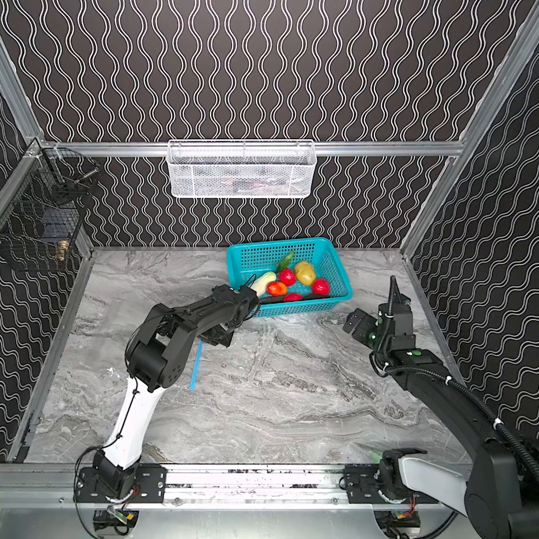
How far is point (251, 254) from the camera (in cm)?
111.6
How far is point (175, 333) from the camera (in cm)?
58.0
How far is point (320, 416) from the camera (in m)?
0.86
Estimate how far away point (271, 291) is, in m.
1.04
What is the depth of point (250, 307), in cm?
86.9
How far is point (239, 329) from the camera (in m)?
1.02
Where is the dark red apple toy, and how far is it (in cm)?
(288, 277), 108.3 cm
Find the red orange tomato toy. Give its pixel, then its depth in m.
(275, 288), 1.049 m
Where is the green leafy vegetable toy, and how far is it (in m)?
(284, 264), 1.116 m
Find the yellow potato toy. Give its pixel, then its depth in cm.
(304, 272), 110.3 cm
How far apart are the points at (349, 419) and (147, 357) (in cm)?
56.8
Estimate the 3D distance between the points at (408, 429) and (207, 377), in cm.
52.9
